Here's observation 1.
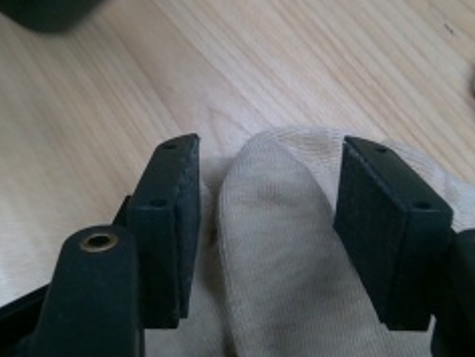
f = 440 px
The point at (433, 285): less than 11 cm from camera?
yep
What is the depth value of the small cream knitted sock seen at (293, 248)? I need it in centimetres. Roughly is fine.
9 cm
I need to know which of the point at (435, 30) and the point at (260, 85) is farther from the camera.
the point at (435, 30)
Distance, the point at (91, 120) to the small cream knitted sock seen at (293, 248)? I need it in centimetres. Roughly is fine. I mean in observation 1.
8 cm
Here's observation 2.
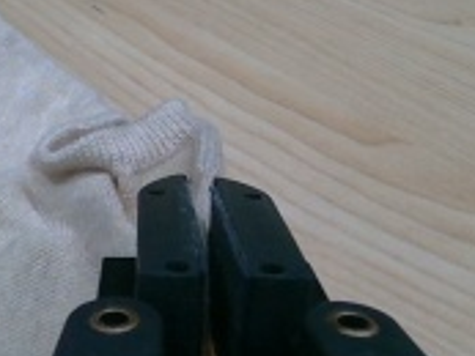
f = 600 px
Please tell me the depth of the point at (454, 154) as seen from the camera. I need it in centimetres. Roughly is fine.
23 cm
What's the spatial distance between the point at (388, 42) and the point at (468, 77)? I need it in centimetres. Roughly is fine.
4 cm
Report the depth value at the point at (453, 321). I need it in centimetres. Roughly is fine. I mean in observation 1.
6 cm
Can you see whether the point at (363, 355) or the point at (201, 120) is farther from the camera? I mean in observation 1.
the point at (201, 120)
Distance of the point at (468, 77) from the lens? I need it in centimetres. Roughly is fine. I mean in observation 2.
27 cm
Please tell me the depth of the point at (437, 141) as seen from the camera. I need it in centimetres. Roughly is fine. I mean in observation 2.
24 cm
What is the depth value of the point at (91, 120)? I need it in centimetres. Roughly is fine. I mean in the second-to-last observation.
13 cm
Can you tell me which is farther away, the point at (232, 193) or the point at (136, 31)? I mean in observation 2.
the point at (136, 31)
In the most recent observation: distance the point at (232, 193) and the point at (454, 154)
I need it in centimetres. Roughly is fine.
16 cm
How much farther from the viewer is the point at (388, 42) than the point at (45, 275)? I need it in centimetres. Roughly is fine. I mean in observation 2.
17 cm
